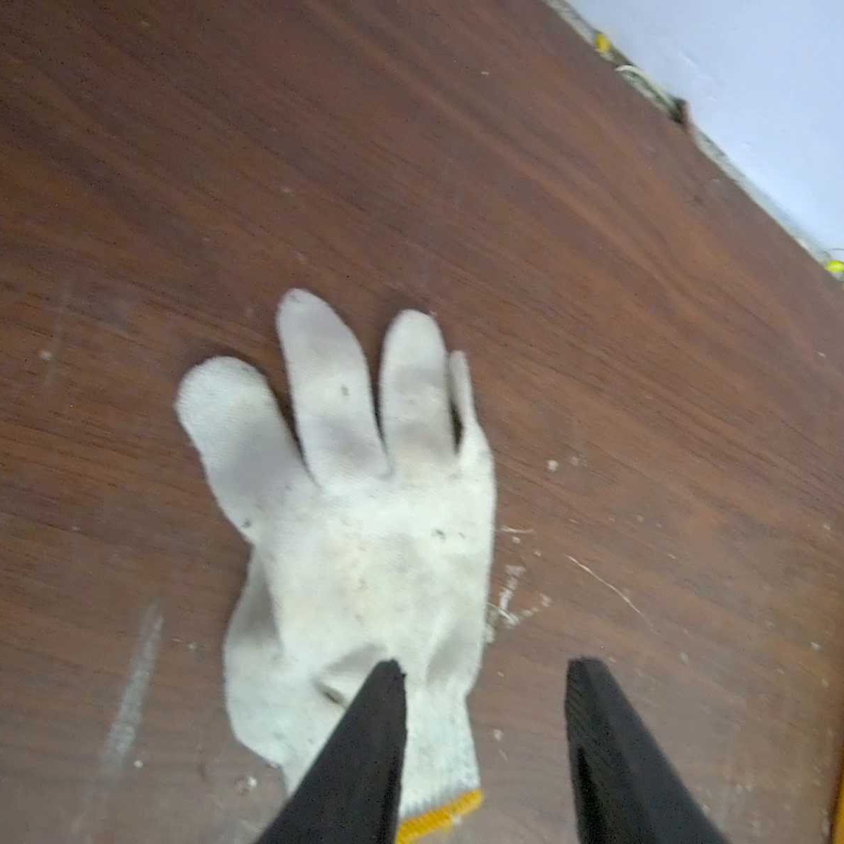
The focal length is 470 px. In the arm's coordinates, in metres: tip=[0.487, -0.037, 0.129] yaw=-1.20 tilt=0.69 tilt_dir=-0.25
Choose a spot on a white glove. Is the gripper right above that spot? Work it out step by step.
White glove: pixel (356, 542)
Spot straight below the gripper: (367, 573)
Gap right in the picture ≈ -0.006 m
Gap up in the picture ≈ 0.012 m
Picture right, in the arm's axes = (cos(yaw), sin(yaw)) = (cos(-1.20), sin(-1.20)) = (0.362, -0.932)
Picture up, in the arm's axes = (-sin(yaw), cos(yaw)) = (0.932, 0.362)
Move = gap right × picture right + gap up × picture up = -0.006 × (0.362, -0.932) + 0.012 × (0.932, 0.362) = (0.009, 0.010) m
Goal = tip + move = (0.487, -0.037) + (0.009, 0.010) = (0.496, -0.027) m
Length of the move = √(0.009² + 0.010²) = 0.013 m
Lined up (within 0.02 m)? 0.013 < 0.02, so yes
